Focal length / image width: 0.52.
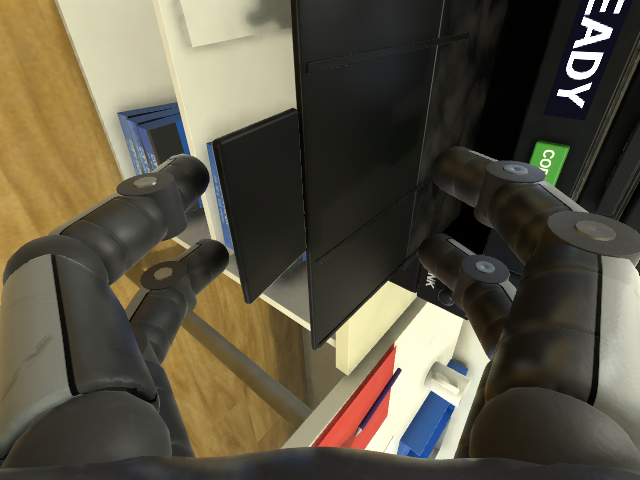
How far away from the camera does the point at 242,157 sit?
0.11 meters

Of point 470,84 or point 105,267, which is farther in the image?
point 470,84

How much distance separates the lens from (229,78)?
0.58 meters

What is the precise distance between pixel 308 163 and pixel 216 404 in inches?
62.29

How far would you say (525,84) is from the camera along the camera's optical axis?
396mm

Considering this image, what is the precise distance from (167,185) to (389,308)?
0.49 metres

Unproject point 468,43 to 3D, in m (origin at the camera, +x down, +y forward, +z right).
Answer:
(-0.135, 0.237, 0.102)

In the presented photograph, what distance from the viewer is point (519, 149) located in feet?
0.82

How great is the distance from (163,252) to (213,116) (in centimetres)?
57.7

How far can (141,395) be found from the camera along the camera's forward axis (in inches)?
2.06

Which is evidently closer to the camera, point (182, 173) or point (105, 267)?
point (105, 267)

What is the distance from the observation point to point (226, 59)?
0.56 m

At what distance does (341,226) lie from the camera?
7.64 inches

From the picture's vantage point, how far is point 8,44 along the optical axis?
0.62m

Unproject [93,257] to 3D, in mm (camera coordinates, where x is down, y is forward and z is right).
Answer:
(4, 78, -52)

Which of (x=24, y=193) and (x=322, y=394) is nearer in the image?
(x=24, y=193)

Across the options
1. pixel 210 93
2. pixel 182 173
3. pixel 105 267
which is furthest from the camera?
pixel 210 93

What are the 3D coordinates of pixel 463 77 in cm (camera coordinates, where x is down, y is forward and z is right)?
(-11.9, 25.1, 10.5)

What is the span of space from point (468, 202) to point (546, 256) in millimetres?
46

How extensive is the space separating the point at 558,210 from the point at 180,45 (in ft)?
1.86

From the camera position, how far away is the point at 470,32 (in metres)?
0.23

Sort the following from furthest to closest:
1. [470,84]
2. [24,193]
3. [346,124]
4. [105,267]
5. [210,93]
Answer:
1. [24,193]
2. [210,93]
3. [470,84]
4. [346,124]
5. [105,267]

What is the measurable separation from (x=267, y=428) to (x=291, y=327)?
2.144ft
